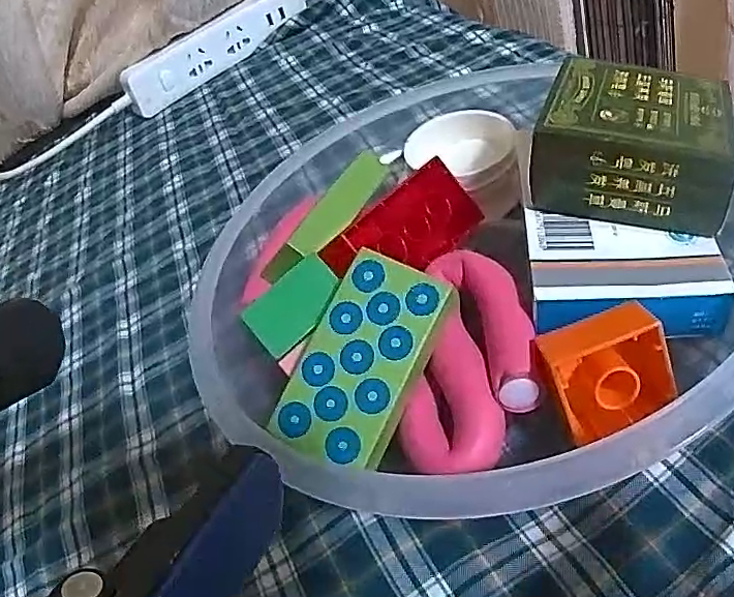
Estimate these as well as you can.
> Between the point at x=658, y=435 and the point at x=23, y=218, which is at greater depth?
The point at x=23, y=218
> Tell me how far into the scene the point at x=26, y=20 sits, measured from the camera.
About 19.0 inches
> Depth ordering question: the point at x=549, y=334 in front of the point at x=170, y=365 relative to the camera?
Yes
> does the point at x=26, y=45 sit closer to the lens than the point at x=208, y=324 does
No
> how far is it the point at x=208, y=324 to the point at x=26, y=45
About 17.4 inches
